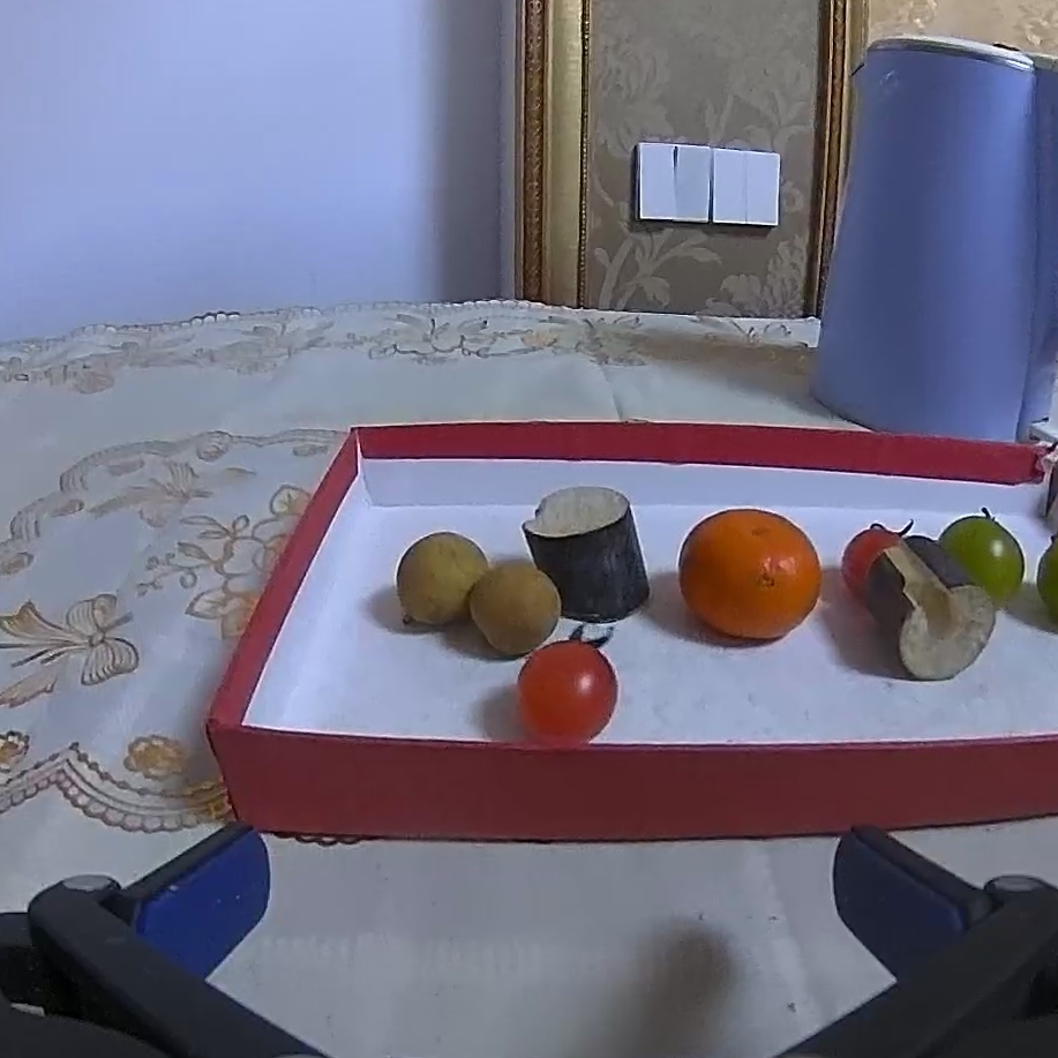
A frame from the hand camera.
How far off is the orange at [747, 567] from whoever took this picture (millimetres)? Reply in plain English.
The estimated depth of the orange at [747, 567] from the camera is 254 millimetres.
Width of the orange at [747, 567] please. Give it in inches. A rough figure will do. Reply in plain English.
To fit around the orange at [747, 567], the fingers should spread 2 inches.
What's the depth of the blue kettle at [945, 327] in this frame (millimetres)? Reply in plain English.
The distance from the camera to the blue kettle at [945, 327] is 406 millimetres.
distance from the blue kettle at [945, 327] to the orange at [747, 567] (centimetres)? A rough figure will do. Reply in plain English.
The distance from the blue kettle at [945, 327] to the orange at [747, 567] is 26 centimetres.
